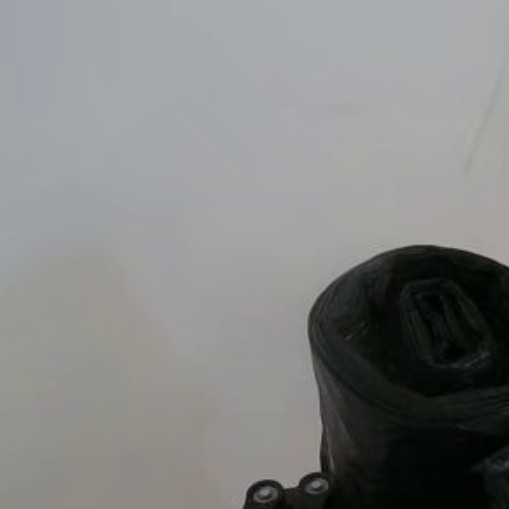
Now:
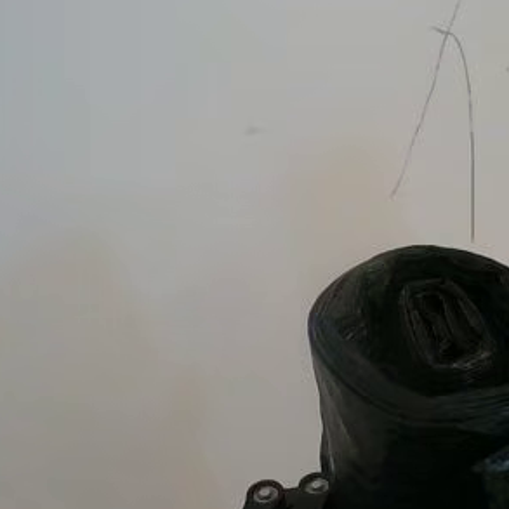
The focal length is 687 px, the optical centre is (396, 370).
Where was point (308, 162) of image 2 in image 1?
[391, 142]
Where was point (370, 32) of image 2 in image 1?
[449, 24]
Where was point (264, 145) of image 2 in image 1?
[354, 124]
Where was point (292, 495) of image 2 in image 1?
on the gripper
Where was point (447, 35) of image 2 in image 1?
out of view
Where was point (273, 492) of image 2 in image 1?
on the gripper
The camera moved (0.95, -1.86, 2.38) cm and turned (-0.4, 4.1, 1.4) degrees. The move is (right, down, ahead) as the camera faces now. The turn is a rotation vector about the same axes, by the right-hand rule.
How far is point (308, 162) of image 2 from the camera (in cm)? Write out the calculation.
Match in image 1: (391, 142)
Lens distortion: small
Corrected for the turn = (391, 142) rotated by (0.4, -4.1, -1.4) degrees = (336, 137)
Shift in x = 336 - 308 = 28 px
Pixels from centre = 336 - 396 = -60 px
Depth = (focal length * move right - pixels from centre * move ahead) / shift = (687 * 0.95 - (-60) * 2.38) / 28 = (652.65 - (-142.8)) / 28 = 795.45 / 28 = 28.4 cm
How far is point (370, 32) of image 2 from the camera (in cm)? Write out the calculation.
Match in image 1: (449, 24)
Lens distortion: small
Corrected for the turn = (449, 24) rotated by (0.4, -4.1, -1.4) degrees = (391, 18)
Shift in x = 391 - 370 = 21 px
Pixels from centre = 391 - 396 = -5 px
Depth = (focal length * move right - pixels from centre * move ahead) / shift = (687 * 0.95 - (-5) * 2.38) / 21 = (652.65 - (-11.9)) / 21 = 664.55 / 21 = 31.6 cm
